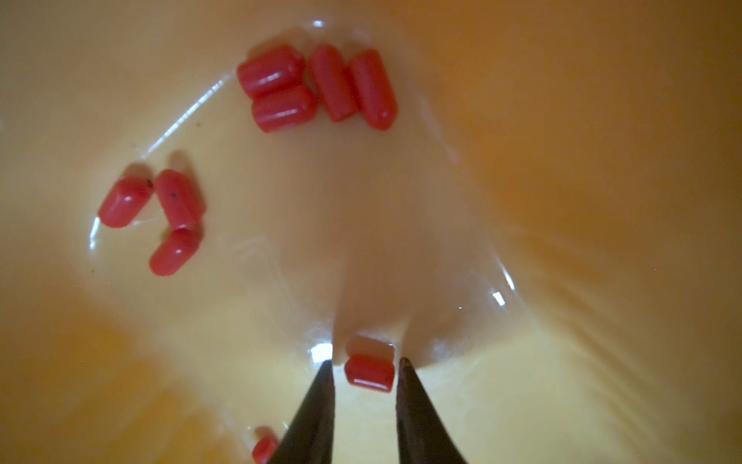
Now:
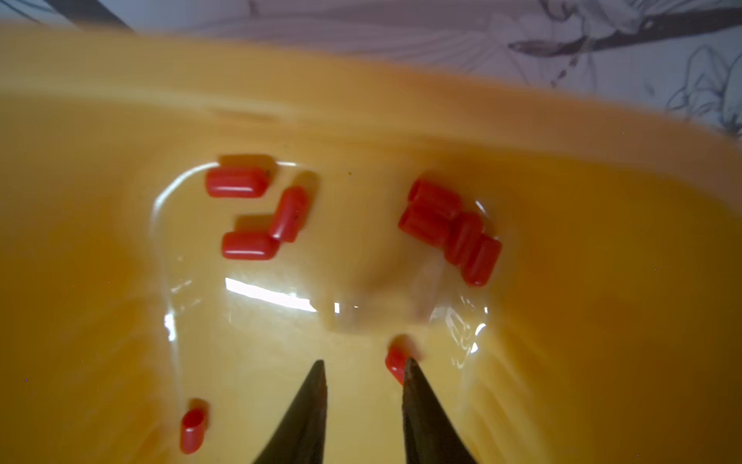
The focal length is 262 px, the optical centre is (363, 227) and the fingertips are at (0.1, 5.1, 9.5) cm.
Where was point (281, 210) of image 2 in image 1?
[161, 196]
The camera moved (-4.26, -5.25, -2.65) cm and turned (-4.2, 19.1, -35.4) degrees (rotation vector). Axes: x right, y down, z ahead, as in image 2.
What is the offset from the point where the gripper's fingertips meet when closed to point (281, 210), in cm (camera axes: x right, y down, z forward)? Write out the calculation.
In image 1: (161, 196)
Lens distortion: small
With the camera's turn undone = (161, 196) rotated by (4.2, -19.1, 35.4) degrees = (60, -34)
Shift in y = -34 - 210 = -244 px
Pixels from centre = -34 - 227 = -261 px
Depth = (focal length × move down - pixels from centre × move ahead) / shift = (262 × (-5.25) - (-261) × (-2.65)) / (-244) = (-1375.5 - 691.65) / (-244) = -2067.15 / (-244) = 8.5 cm
Right of the camera = (x - centre x) × depth / focal length = (281 - 363) × 8.5 / 262 = -2.7 cm
Down from the camera = (y - centre y) × depth / focal length = (210 - 227) × 8.5 / 262 = -0.6 cm
From the fingertips = (right, down, depth) - fingertips = (-2.7, -0.6, 8.5) - (0.1, 5.1, 9.5) = (-2.8, -5.7, -1.0) cm
Would the fingertips close on that exact spot? no
